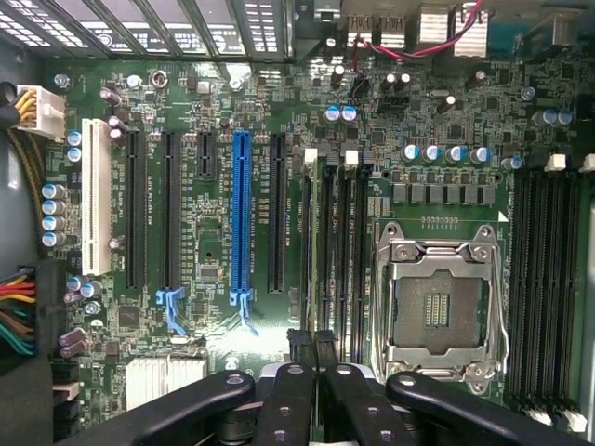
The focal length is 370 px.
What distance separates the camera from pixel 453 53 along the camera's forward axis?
0.604 feet

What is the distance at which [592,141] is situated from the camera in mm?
215

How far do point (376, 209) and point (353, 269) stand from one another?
0.038 metres

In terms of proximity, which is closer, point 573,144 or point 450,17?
point 450,17

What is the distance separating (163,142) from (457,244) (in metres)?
0.179

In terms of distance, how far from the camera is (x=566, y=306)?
0.215 meters

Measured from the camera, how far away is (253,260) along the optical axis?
0.706 feet

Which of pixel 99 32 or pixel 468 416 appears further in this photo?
pixel 99 32

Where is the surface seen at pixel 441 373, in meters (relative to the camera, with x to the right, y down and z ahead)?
(0.085, 0.087, 0.214)

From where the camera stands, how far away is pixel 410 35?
19.4cm

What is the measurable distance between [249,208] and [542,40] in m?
0.185

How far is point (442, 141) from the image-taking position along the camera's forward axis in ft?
0.701

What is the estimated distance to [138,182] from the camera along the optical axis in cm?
21.0

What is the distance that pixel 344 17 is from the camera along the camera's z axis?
0.192m

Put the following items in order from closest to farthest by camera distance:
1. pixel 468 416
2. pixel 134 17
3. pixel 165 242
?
pixel 468 416, pixel 134 17, pixel 165 242

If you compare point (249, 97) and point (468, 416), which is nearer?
point (468, 416)

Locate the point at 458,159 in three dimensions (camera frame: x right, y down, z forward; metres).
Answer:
(0.092, -0.039, 0.206)

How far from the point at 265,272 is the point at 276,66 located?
0.120 m

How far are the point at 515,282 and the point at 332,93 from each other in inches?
6.05

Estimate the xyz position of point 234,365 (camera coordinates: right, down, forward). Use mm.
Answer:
(-37, 83, 218)

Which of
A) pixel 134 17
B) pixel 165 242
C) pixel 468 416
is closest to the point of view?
pixel 468 416

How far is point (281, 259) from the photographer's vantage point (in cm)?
21.3

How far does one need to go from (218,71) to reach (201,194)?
0.072 meters
